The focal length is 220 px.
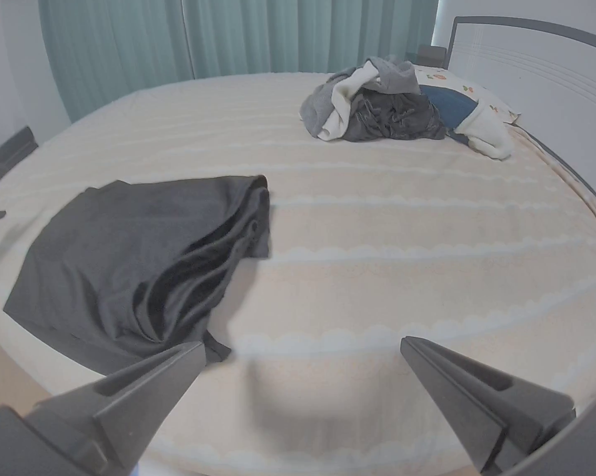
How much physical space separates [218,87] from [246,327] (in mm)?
985

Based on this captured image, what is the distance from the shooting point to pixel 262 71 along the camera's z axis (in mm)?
1291

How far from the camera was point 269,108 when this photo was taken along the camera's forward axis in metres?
0.488

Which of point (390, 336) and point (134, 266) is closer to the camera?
point (390, 336)

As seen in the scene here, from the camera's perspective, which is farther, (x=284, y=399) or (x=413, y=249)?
(x=413, y=249)

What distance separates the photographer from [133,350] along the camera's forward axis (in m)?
0.118

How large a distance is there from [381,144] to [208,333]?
1.235 feet

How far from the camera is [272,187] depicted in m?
0.256

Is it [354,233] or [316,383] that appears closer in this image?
[316,383]

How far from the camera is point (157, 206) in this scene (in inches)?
8.16

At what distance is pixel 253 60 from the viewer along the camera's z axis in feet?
4.043

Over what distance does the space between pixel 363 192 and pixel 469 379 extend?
225 millimetres

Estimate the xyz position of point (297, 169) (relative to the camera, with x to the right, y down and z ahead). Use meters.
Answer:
(-0.001, -0.093, 0.285)

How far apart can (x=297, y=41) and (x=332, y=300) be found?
167.4 cm

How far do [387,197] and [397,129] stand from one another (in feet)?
0.698

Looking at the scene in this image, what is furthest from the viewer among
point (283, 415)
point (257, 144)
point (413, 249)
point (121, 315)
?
point (257, 144)

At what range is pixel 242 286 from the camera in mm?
168

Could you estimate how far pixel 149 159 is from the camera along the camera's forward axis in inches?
12.71

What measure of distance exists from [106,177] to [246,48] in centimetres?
148.7

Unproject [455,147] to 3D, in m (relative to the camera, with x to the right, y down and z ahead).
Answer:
(0.327, -0.187, 0.367)

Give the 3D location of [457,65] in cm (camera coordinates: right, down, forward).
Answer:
(85.7, -92.5, 79.5)

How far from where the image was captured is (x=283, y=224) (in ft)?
0.701

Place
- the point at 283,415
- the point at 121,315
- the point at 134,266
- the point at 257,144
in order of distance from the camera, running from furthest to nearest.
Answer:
the point at 257,144 > the point at 134,266 > the point at 121,315 > the point at 283,415
